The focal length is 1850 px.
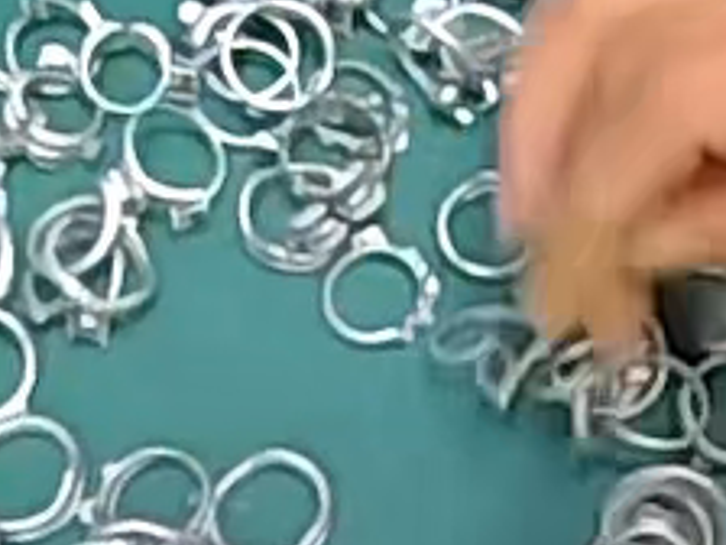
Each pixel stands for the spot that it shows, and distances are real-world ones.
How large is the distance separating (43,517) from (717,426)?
4.58 inches

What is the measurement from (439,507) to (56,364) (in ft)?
0.241

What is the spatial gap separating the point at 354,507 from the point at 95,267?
0.216 feet

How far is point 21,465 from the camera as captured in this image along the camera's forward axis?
1.079 ft

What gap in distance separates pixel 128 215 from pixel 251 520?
2.43 inches

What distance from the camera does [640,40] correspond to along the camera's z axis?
0.273 meters

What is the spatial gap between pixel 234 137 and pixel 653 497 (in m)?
0.107

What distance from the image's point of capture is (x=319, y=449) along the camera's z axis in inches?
12.81

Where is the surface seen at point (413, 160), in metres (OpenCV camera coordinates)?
(0.010, -0.021, 0.350)

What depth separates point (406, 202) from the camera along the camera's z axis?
344 mm

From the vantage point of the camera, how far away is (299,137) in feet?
1.160

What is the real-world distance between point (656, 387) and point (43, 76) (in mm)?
133

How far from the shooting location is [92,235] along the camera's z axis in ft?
1.133

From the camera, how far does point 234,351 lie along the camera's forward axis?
1.103ft

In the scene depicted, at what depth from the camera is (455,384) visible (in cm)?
32.9

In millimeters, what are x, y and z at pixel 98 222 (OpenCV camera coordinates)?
(-48, -9, 346)

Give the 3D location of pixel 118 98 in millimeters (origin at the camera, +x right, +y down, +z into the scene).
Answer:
(-47, -33, 363)

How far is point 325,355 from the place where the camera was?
335mm
